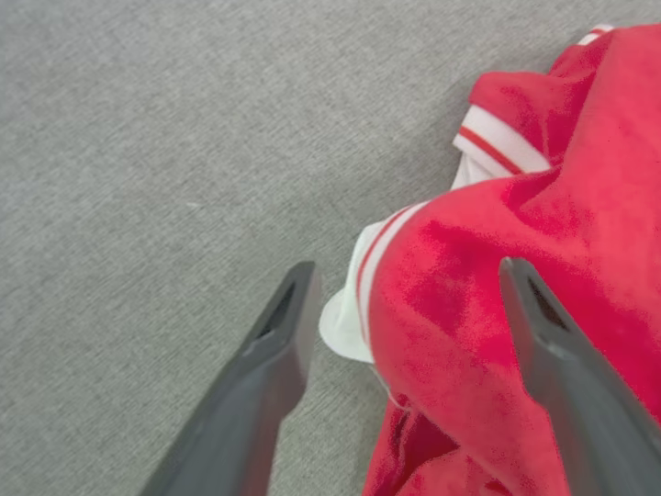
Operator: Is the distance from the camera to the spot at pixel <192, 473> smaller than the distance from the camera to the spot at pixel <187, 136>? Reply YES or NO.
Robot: YES
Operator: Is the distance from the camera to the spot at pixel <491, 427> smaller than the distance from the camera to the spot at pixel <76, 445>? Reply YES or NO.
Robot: YES
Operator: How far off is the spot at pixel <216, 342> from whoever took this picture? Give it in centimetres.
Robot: 18.2 centimeters
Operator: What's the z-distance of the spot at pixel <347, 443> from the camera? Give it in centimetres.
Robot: 18.5 centimeters
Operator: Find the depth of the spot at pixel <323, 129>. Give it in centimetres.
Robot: 18.0 centimeters
